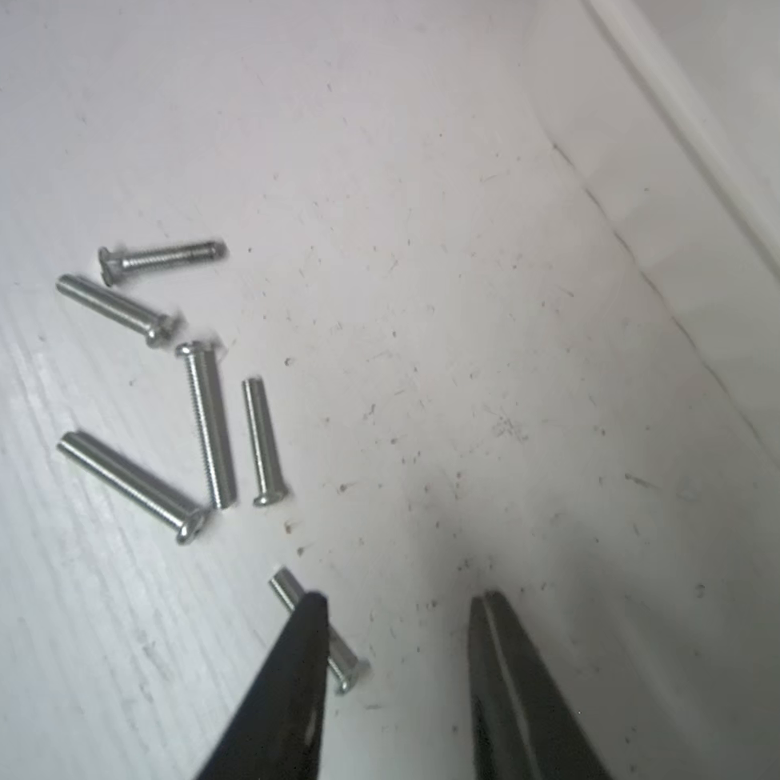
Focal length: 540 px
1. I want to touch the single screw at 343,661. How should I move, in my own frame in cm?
1.4 cm left, 5.3 cm down, 2.6 cm forward.
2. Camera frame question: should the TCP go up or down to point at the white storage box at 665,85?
Up.
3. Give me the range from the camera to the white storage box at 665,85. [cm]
11.1 cm.
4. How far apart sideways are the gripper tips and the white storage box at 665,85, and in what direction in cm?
5.5 cm right.
